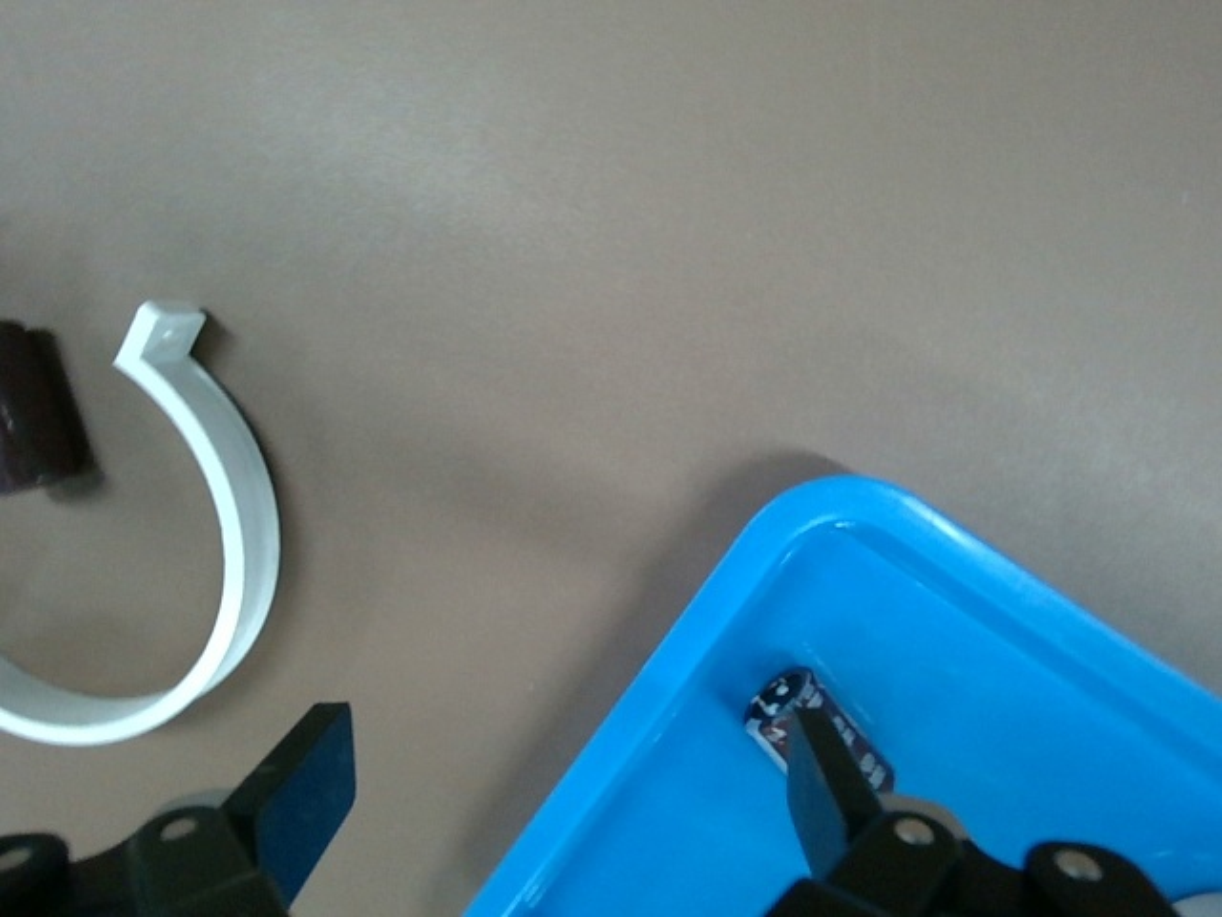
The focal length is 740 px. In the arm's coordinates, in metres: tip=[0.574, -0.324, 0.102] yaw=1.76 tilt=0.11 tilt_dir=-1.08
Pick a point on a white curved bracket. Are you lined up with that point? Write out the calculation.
White curved bracket: at (41, 711)
Where the gripper would land: (621, 600)
Offset right in the image ~ -0.231 m
Offset up in the image ~ -0.044 m
Image right, in the arm's axes = (cos(yaw), sin(yaw)) = (cos(1.76), sin(1.76)) = (-0.188, 0.982)
Image up, in the arm's axes = (-sin(yaw), cos(yaw)) = (-0.982, -0.188)
Move = offset right * image right + offset up * image up = -0.231 * (-0.188, 0.982) + (-0.044) * (-0.982, -0.188) = (0.087, -0.219) m
New position = tip + move = (0.574, -0.324) + (0.087, -0.219) = (0.661, -0.543) m
Length of the move = sqrt(0.087**2 + (-0.219)**2) = 0.236 m
Lined up (within 0.02 m)? 0.236 >= 0.02, so no
